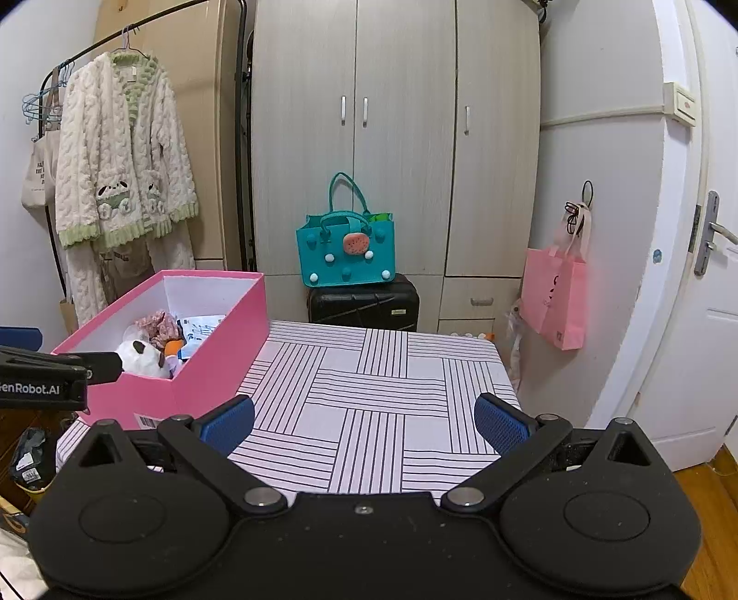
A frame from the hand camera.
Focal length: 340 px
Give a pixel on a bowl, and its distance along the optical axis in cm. bowl not found
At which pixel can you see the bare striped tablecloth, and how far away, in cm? (383, 383), 47.2 cm
